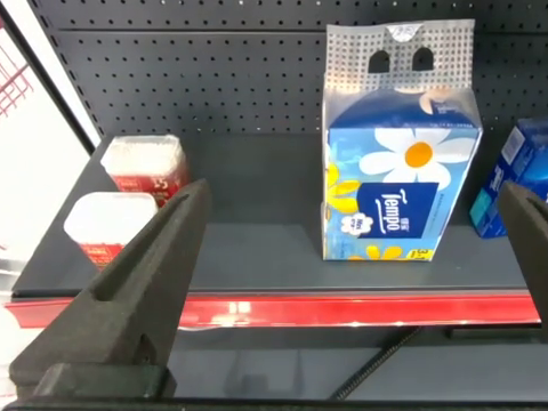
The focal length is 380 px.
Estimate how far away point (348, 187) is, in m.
0.37
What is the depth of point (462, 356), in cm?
77.0
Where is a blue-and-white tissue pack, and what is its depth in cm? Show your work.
Location: (402, 129)
Edge pixels: (323, 139), (478, 141)
Apparent span = sqrt((478 - 323)^2 + (141 - 139)^2) = 155 px
Actual span: about 13.8 cm
Distance = focal length * actual span / apparent span = 380 * 13.8 / 155 = 33.8 cm
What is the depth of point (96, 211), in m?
0.41
